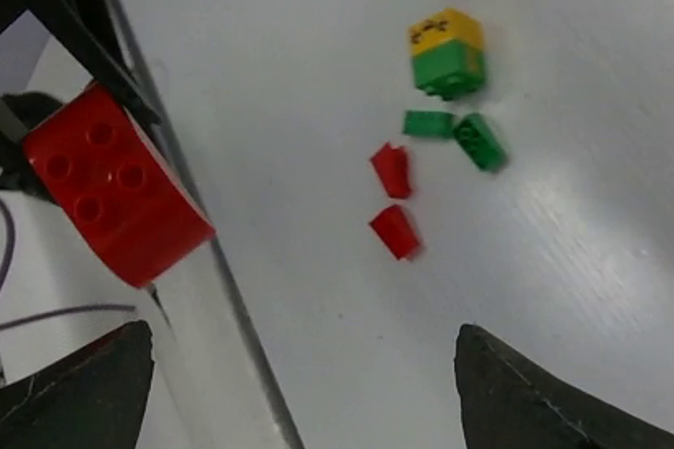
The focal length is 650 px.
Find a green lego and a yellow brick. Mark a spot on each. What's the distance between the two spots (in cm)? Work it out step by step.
Green lego: pixel (473, 133), depth ≈ 37.3 cm
Yellow brick: pixel (448, 27), depth ≈ 36.8 cm
Gap in the image plane ≈ 6.2 cm
Depth gap = 37.3 - 36.8 = 0.5 cm
Total distance = √(gap in the image plane² + depth gap²) = √(6.2² + 0.5²) = 6.2 cm
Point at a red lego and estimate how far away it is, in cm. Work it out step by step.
Position in the image: (99, 163)
Opposite edges: (59, 111), (171, 264)
Size in pixels = √((171 - 59)² + (264 - 111)²) = 190 px
Physical size ≈ 5.8 cm
Depth = focal length × physical size / size in pixels = 650 × 5.8 / 190 = 19.8 cm
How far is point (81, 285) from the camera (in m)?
0.761
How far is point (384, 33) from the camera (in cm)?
44.1
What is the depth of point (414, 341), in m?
0.415
